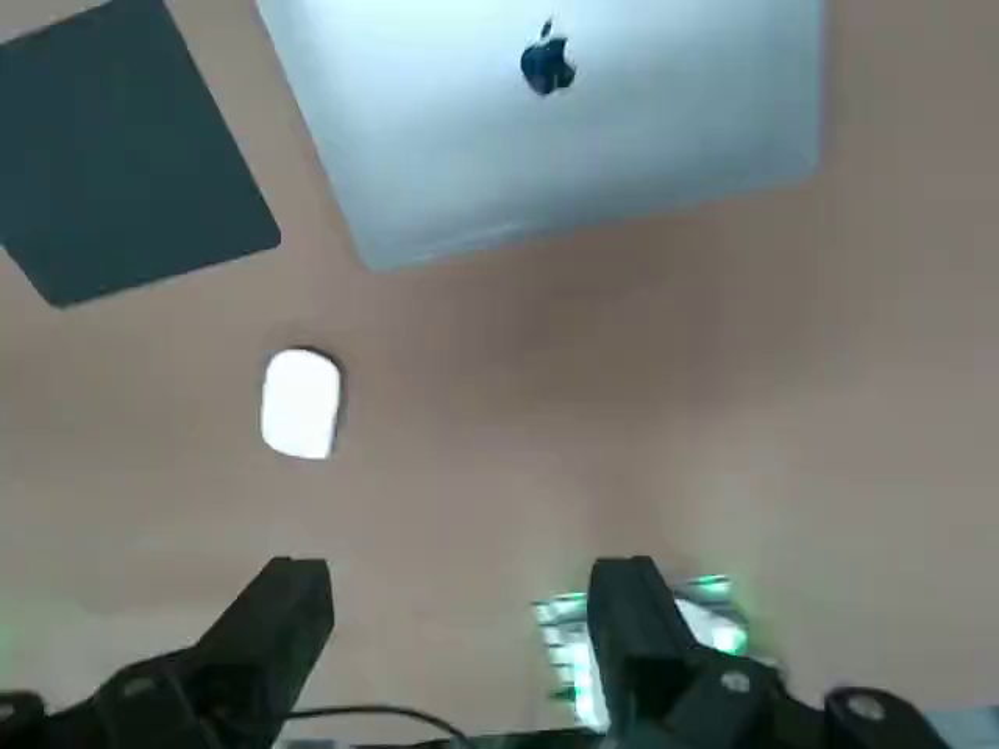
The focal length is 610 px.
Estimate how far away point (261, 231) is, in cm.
42.7
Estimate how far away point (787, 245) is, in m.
0.407
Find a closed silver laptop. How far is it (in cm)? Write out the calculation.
Position in the image: (548, 116)
Opposite edges: (311, 134), (818, 134)
Size in pixels = 818 - 311 = 507 px
Physical size ≈ 31.2 cm
Depth = focal length * physical size / size in pixels = 610 * 31.2 / 507 = 37.5 cm
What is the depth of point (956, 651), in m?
0.644
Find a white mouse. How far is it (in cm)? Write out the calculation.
Position in the image: (302, 401)
Opposite edges: (262, 400), (343, 406)
Size in pixels = sqrt((343 - 262)^2 + (406 - 400)^2) = 81 px
Physical size ≈ 6.6 cm
Depth = focal length * physical size / size in pixels = 610 * 6.6 / 81 = 49.7 cm
